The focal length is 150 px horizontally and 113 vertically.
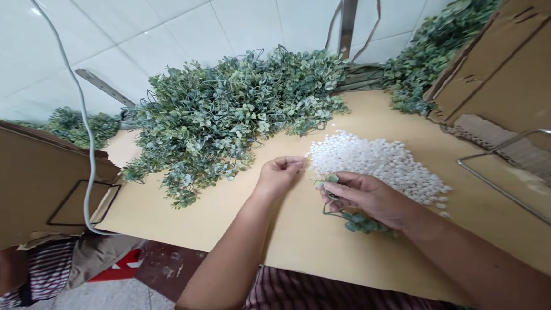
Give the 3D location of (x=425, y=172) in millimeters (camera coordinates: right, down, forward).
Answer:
(240, 38, 261)

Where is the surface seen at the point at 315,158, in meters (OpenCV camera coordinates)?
(0.084, 0.011, 0.324)

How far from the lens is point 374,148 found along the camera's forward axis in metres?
0.306

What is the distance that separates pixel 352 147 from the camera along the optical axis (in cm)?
30.9

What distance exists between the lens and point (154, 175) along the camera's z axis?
453mm

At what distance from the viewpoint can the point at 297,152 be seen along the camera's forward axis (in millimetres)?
352

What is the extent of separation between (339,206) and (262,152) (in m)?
0.229

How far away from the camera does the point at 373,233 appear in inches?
8.75

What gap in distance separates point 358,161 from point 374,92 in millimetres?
310

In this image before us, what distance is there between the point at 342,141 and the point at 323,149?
4.6 centimetres

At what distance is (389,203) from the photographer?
168 mm

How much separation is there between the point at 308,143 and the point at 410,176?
0.632 feet

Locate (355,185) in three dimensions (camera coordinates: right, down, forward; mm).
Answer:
(105, 54, 207)

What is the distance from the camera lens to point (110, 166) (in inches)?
18.32

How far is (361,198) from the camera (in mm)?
178

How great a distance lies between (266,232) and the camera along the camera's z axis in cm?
22.8

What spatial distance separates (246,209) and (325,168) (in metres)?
0.180

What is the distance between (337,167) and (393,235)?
14.4 centimetres
